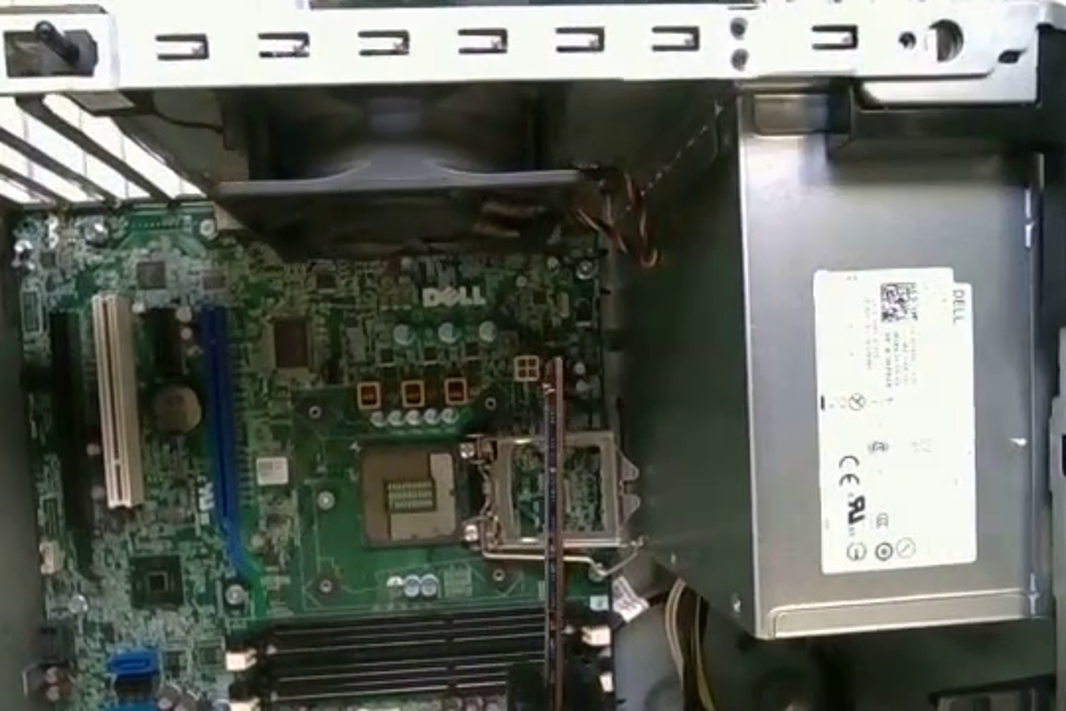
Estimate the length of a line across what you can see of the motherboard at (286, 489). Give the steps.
True size ≈ 25.0 cm
Edges: (39, 499), (631, 477)
Apparent size = √((631 - 39)² + (499 - 477)²) = 592 px
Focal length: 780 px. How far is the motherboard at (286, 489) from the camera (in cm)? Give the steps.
Distance from the camera = focal length · true size / apparent size = 780 · 25.0 / 592 = 32.9 cm
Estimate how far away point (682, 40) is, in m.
0.177
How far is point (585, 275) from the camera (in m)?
0.334
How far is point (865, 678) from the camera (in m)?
0.336
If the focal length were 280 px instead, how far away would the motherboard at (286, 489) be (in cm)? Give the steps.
Distance from the camera = focal length · true size / apparent size = 280 · 25.0 / 592 = 11.8 cm
